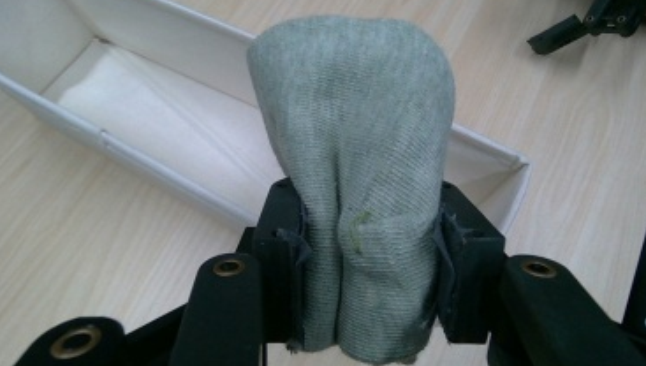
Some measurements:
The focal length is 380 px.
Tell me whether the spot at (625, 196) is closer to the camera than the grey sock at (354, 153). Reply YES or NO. NO
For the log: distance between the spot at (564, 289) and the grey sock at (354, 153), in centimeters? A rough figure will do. 5
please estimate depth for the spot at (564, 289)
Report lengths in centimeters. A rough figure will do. 6
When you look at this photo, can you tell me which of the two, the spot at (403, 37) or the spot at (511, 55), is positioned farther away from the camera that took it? spot at (511, 55)
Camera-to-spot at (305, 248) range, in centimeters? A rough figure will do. 8
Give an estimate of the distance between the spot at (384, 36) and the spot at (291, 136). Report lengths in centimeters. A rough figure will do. 3
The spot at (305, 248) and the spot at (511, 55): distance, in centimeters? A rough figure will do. 36
